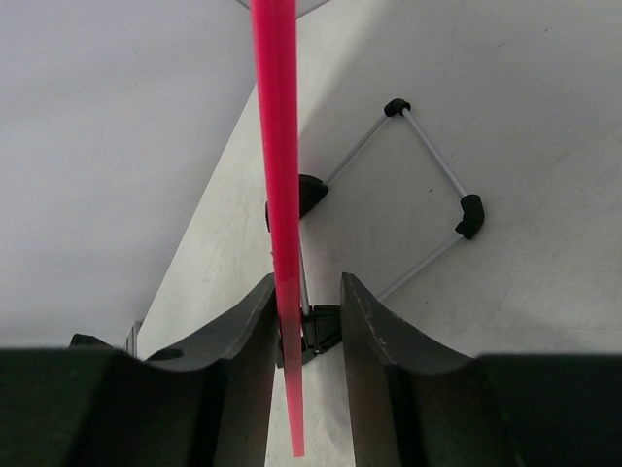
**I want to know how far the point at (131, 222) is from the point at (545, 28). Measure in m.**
0.758m

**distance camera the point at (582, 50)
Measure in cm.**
20.5cm

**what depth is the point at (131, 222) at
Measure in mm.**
778mm

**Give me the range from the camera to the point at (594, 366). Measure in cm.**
3.4cm

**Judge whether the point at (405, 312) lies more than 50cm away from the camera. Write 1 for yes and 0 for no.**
0

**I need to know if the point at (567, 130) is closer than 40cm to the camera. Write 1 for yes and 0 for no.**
1

